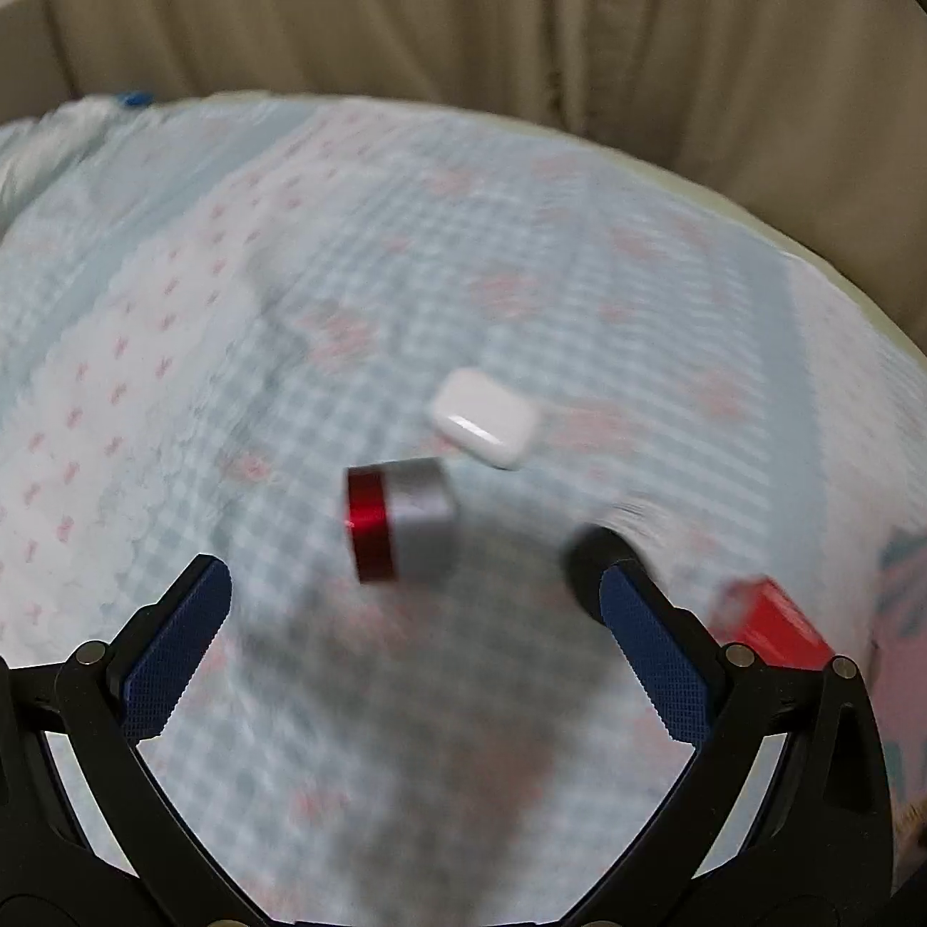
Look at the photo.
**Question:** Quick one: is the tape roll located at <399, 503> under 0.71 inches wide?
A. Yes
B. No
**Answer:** B. No

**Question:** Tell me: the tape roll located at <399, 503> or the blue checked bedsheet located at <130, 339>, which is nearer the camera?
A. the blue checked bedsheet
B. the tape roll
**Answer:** B. the tape roll

